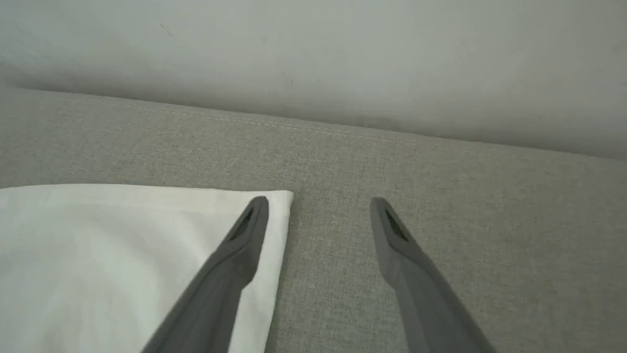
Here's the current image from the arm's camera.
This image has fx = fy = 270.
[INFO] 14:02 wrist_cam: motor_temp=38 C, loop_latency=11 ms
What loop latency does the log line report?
11 ms
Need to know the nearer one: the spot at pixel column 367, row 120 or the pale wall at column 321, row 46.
The pale wall at column 321, row 46.
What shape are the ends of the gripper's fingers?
Tapered, narrowing towards the tips
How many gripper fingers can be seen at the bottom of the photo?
Two
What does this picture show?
A gripper's two dark fingers reach over a grey fabric-like surface with a white cloth lying on the left and a pale wall behind.
